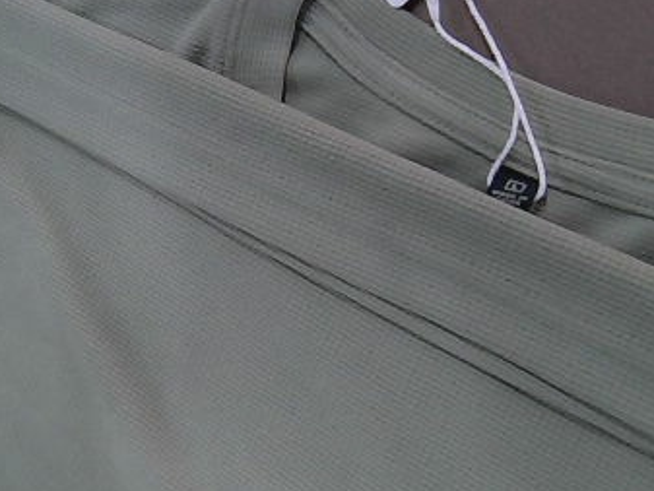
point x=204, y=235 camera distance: 31.3 cm
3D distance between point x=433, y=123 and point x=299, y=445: 11.4 cm
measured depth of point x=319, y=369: 29.9 cm
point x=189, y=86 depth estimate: 31.6 cm
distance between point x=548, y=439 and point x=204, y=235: 13.2 cm
